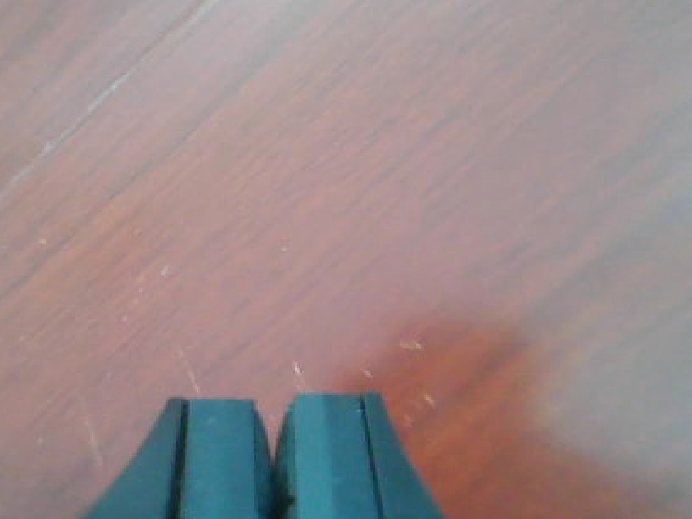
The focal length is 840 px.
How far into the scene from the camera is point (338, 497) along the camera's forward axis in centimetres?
8.9

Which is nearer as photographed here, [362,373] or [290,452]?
[290,452]

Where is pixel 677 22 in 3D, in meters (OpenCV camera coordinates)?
(0.097, -0.070, 0.258)

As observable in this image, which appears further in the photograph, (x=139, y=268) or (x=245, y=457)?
(x=139, y=268)

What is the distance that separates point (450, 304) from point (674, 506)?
8.0cm

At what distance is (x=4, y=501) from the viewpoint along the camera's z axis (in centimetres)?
25.5

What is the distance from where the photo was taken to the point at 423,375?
25.2 cm

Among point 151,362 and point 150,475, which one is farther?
point 151,362

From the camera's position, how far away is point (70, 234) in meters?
0.265

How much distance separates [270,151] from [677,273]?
0.124m

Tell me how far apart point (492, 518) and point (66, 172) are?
16.9cm

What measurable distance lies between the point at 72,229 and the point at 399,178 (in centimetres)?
10.6

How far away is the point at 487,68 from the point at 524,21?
0.018 m

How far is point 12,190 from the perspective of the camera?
0.883 ft

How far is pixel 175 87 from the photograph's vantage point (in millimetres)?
270

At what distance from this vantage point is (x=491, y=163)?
0.844 ft

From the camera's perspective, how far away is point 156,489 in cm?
8.8

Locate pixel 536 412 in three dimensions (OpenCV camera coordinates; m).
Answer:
(0.054, 0.044, 0.247)

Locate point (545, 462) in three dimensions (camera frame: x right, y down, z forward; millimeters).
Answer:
(56, 57, 245)

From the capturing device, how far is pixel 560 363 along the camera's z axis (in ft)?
0.815

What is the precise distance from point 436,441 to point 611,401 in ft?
0.163
